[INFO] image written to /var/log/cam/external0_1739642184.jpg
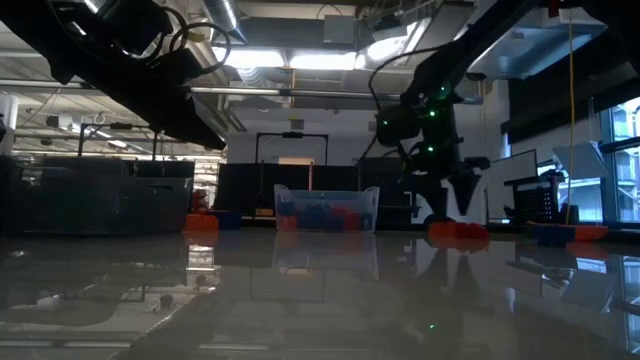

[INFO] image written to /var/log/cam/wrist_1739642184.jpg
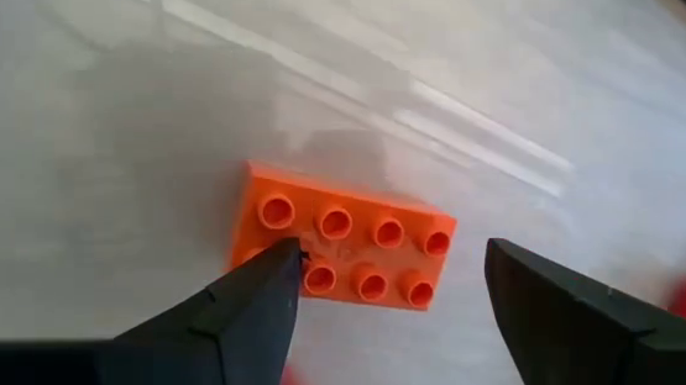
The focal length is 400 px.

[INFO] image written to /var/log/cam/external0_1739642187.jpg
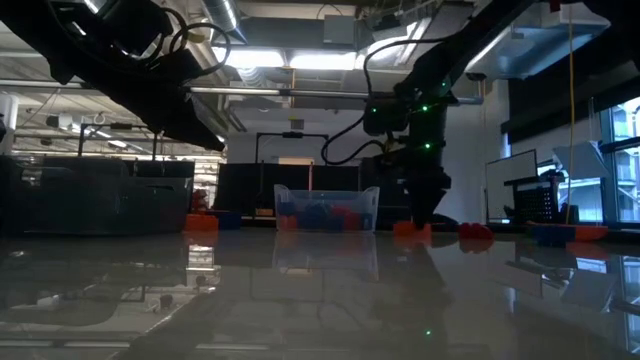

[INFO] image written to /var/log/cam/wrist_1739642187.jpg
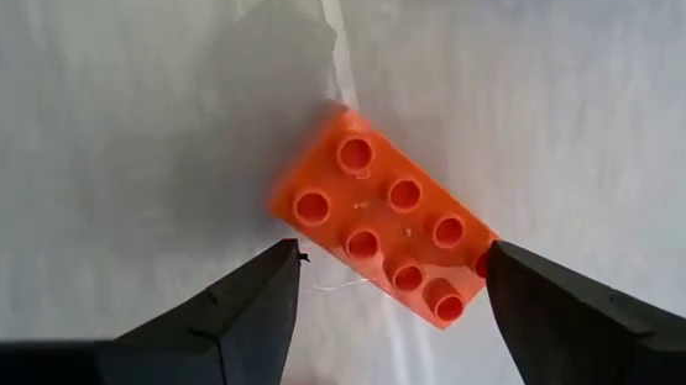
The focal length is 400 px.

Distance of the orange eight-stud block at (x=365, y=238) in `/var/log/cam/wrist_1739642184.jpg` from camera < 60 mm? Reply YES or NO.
NO
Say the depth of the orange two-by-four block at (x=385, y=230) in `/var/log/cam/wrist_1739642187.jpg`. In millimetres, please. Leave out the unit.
99
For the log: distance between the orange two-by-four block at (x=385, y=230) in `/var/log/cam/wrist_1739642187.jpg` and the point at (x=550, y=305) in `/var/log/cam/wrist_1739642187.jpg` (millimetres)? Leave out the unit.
39
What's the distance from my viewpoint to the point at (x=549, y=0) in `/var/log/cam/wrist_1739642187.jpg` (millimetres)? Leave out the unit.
108
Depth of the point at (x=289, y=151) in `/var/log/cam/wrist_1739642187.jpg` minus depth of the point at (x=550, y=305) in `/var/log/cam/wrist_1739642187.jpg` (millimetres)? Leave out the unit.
31
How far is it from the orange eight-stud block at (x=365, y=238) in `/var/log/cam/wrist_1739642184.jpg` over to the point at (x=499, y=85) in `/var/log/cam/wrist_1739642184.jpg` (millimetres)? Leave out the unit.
73
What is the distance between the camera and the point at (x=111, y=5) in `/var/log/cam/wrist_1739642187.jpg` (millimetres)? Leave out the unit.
92
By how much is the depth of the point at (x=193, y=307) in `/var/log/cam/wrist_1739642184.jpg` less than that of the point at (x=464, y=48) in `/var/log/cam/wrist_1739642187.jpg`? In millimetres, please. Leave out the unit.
40
